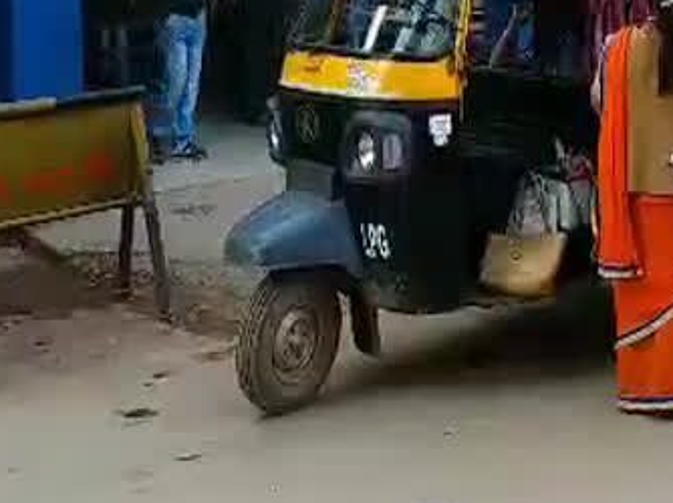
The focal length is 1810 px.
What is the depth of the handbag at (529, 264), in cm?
694.5
